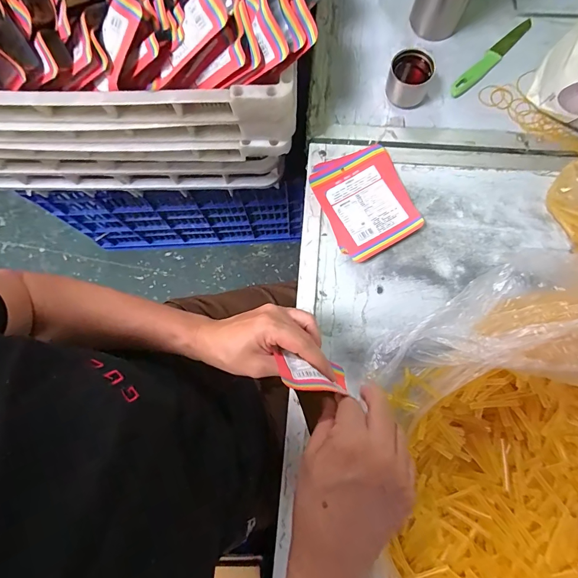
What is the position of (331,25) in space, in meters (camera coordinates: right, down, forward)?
(0.067, -0.414, 0.564)

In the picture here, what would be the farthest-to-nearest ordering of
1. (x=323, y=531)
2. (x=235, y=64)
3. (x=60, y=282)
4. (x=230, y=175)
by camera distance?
(x=230, y=175) > (x=235, y=64) > (x=60, y=282) > (x=323, y=531)

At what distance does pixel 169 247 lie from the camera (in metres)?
1.16

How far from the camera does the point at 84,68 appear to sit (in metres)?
0.43

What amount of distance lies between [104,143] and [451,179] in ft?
1.69

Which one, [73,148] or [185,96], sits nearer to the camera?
[185,96]

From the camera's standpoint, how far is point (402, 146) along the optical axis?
0.54 m

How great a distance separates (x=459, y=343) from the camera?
413 mm

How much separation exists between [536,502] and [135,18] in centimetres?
69.8

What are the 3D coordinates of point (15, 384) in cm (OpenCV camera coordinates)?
(-17.6, 6.1, 23.1)

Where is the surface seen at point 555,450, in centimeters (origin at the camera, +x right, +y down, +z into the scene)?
(29.1, 17.6, 39.2)

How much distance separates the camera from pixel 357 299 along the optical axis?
0.49 meters

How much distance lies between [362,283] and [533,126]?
35.0 cm

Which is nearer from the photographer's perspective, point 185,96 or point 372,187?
point 185,96

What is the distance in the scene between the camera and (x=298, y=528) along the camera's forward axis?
0.809 ft

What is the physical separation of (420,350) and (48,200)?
876 mm

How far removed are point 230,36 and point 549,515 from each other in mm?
645

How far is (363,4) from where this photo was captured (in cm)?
57.4

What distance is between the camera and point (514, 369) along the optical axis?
38.6 cm

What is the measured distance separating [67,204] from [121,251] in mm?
323

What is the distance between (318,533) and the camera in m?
0.24

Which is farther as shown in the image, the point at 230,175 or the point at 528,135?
the point at 230,175

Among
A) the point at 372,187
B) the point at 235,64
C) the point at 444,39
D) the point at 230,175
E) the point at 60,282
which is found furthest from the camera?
the point at 230,175
